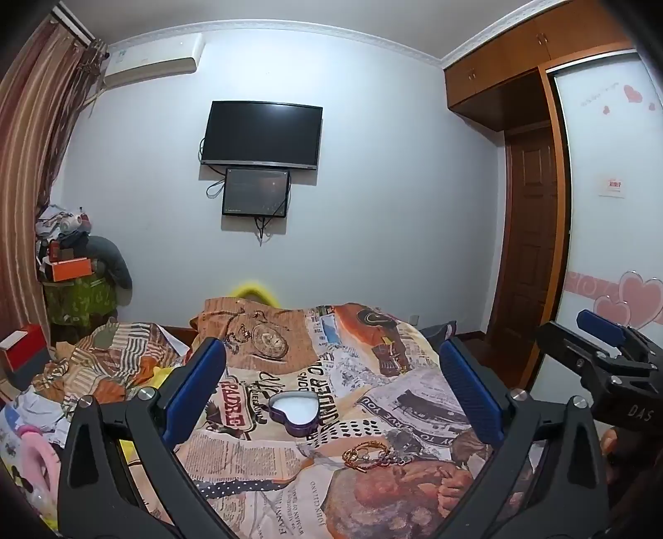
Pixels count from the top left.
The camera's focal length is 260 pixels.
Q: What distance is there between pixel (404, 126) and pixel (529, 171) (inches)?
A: around 45.8 in
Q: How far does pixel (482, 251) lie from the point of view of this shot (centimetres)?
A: around 200.1 cm
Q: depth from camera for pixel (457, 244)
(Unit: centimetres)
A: around 191.4 cm
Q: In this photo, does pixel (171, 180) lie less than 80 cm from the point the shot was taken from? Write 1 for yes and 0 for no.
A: 0
